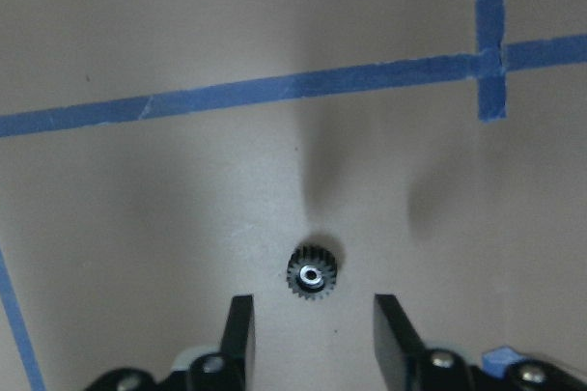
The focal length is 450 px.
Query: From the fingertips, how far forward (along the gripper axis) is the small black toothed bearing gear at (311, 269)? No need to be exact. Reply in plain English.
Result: The approach-axis offset between the TCP and the small black toothed bearing gear at (311, 269) is 0.04 m.
